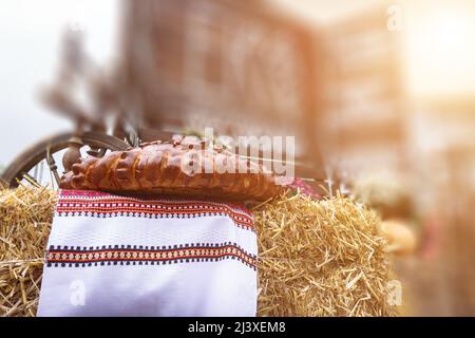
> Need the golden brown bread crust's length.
0.347 m
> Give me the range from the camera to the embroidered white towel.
1.127 m
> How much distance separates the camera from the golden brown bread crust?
1.126 m
